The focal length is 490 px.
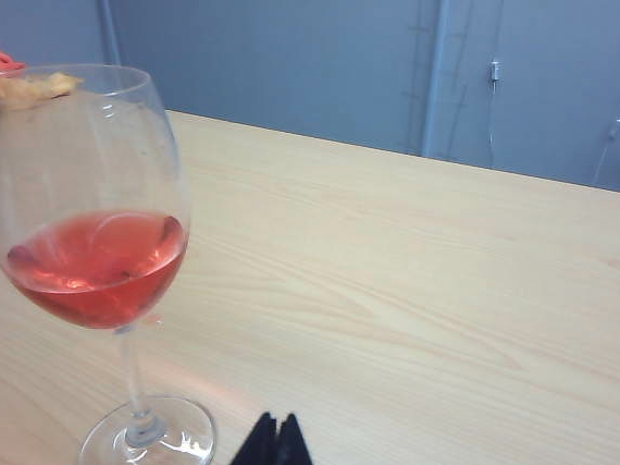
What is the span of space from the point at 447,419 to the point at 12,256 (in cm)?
24.8

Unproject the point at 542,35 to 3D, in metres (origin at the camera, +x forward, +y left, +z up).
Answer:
(1.660, -0.781, 0.662)

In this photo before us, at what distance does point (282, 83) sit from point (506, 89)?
0.962 metres

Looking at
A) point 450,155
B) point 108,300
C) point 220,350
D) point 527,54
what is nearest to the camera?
point 108,300

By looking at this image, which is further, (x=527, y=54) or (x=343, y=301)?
(x=527, y=54)

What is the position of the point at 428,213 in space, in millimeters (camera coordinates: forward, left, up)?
(555, -133, 21)

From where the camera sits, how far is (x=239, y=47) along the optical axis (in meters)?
2.266

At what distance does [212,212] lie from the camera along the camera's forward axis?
0.550 metres

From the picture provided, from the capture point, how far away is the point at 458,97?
6.189 feet

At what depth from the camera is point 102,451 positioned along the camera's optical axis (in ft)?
0.922

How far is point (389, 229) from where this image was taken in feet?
1.710

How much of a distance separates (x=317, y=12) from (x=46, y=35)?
1.331 metres

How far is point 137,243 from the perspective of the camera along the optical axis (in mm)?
204

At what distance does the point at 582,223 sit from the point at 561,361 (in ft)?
0.812

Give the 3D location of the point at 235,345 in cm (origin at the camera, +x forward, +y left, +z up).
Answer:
(35.9, 5.4, -8.2)

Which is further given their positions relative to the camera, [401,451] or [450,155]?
[450,155]

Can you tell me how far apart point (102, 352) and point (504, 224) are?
0.410m

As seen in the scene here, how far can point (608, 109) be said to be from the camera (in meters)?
1.648

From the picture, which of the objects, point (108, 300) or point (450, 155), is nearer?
point (108, 300)

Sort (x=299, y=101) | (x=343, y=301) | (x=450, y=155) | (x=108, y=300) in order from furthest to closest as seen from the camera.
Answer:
(x=299, y=101), (x=450, y=155), (x=343, y=301), (x=108, y=300)

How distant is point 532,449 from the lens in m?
0.282

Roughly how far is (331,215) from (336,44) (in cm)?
166.7

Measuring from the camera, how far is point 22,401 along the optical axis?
313 millimetres
